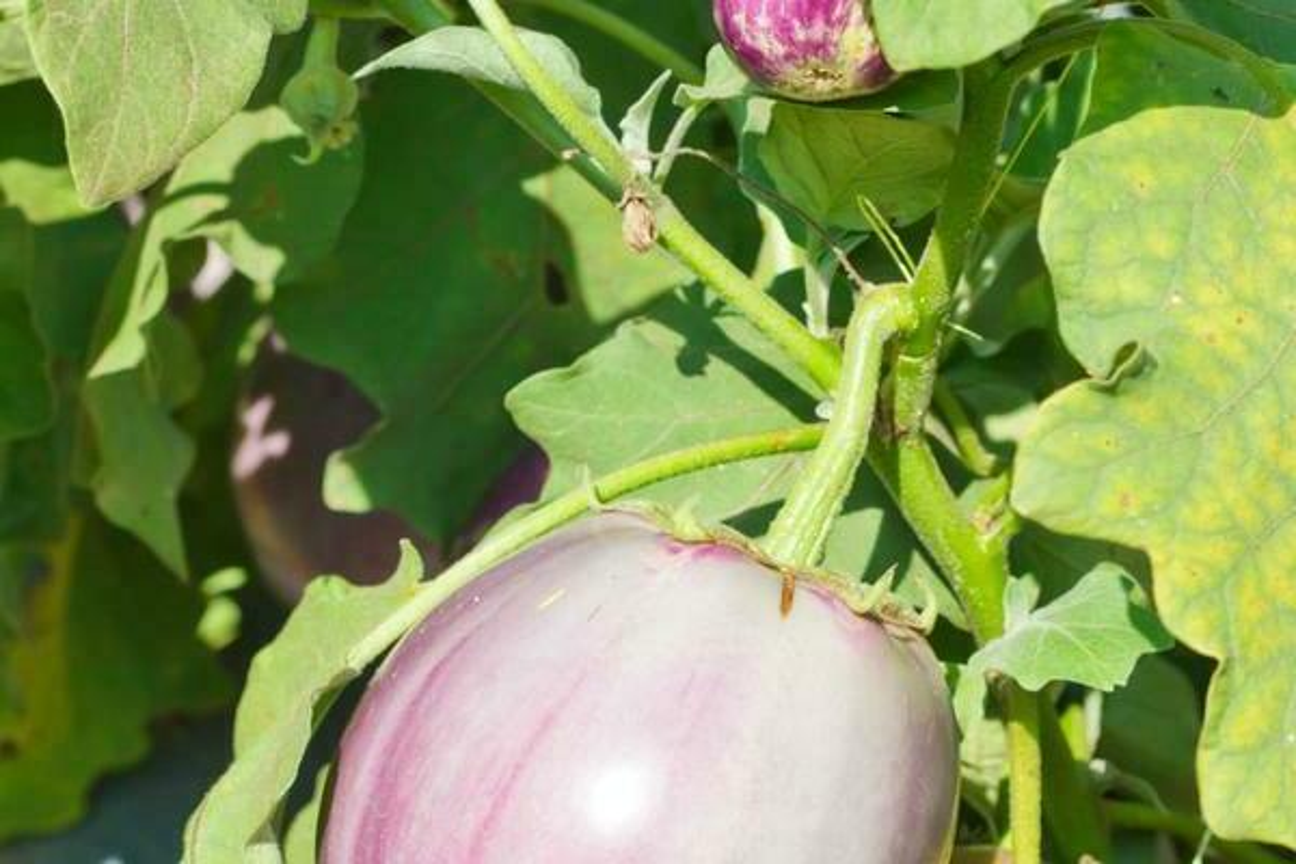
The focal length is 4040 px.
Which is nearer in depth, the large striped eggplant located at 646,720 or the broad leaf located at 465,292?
the large striped eggplant
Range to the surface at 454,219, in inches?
36.1 in
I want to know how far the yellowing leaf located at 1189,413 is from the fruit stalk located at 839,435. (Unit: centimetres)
5.9 cm
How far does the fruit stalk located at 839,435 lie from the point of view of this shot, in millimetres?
664 mm
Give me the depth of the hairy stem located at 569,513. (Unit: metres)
0.689 m
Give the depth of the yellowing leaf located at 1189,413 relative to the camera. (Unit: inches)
25.3 in
